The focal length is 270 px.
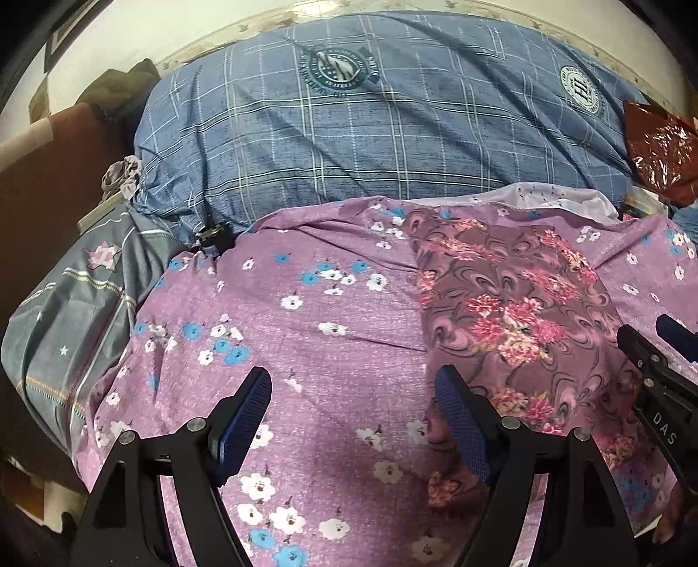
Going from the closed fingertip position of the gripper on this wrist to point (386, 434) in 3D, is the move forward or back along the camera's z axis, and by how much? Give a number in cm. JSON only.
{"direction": "forward", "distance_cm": 4.3}

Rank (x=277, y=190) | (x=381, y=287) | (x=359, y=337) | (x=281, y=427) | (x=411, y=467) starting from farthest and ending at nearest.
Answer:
1. (x=277, y=190)
2. (x=381, y=287)
3. (x=359, y=337)
4. (x=281, y=427)
5. (x=411, y=467)

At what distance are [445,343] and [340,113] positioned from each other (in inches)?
16.63

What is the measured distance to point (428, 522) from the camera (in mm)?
129

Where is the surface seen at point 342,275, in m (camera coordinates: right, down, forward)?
(-0.012, -0.026, 0.315)

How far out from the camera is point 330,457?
0.561ft

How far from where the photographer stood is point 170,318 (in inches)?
11.51

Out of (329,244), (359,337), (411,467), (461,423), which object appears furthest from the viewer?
(329,244)

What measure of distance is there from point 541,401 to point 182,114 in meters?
0.713

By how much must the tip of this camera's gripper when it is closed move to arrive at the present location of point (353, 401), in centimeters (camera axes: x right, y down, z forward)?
(0.1, 4.4, 6.5)

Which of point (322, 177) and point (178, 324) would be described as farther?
point (322, 177)

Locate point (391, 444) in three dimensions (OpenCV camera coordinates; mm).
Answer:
(27, 103, 168)

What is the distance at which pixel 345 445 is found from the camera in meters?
0.176

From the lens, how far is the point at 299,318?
0.876ft

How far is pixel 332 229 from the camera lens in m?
0.395

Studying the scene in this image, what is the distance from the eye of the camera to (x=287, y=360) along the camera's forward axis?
0.227 metres

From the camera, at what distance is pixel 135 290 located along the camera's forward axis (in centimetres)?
32.8

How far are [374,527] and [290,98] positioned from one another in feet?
1.942

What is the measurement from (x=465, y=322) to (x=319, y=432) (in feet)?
0.449

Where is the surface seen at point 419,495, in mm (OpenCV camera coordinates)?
(45, 136, 143)

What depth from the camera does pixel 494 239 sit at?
0.264 metres

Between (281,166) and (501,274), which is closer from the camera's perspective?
(501,274)

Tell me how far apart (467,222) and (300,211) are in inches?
10.30

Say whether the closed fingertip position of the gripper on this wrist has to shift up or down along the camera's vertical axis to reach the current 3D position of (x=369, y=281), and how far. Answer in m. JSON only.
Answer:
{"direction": "up", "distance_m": 0.054}

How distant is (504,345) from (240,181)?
490 millimetres

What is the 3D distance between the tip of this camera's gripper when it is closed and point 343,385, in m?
0.084

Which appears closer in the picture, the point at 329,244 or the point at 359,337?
the point at 359,337
